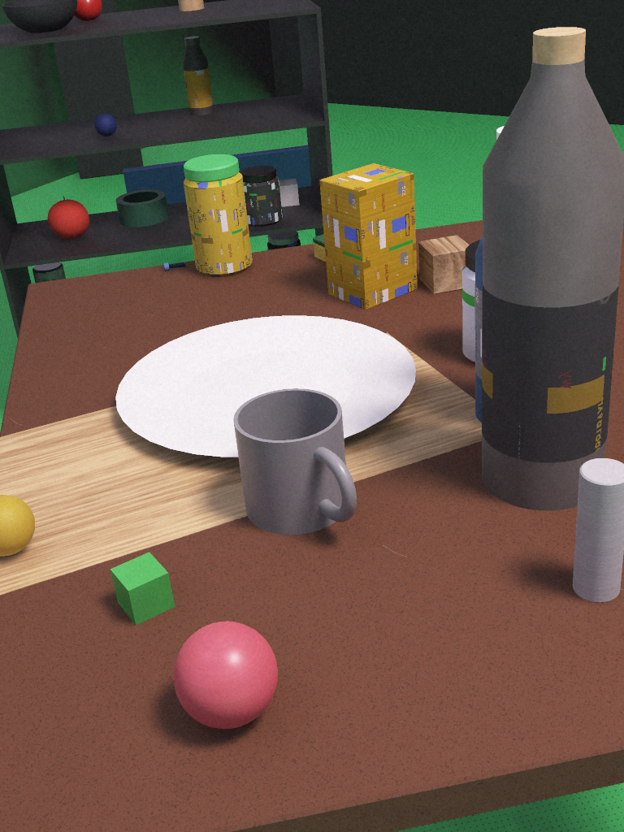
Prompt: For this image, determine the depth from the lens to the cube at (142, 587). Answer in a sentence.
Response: That's 61.7 centimeters.

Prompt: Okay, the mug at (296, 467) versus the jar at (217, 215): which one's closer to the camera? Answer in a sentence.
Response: The nearer one is the mug.

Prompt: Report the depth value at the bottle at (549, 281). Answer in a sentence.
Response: It's roughly 61.1 centimeters from the lens.

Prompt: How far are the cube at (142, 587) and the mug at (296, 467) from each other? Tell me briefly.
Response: Approximately 13.0 centimeters.

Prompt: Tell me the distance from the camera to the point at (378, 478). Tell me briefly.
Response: Close to 74.9 centimeters.

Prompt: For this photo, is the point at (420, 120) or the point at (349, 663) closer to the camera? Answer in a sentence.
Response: The closer one is the point at (349, 663).

